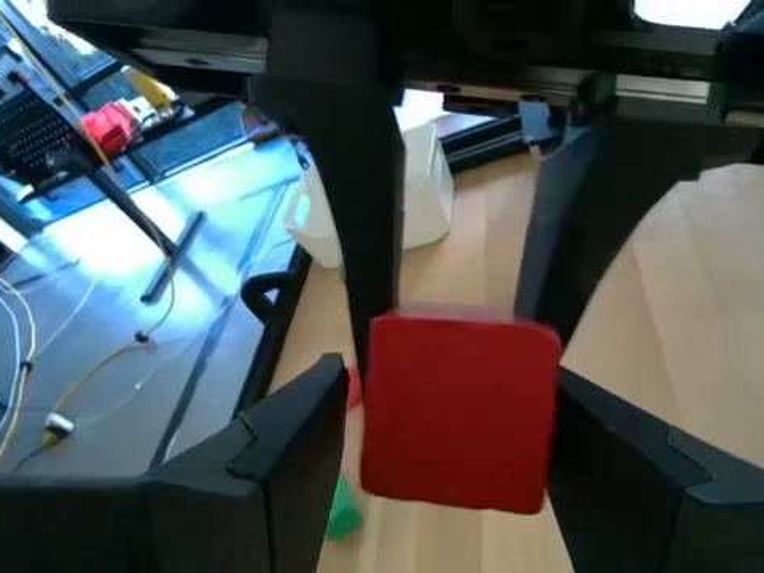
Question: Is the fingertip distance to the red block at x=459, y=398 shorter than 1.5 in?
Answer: Yes

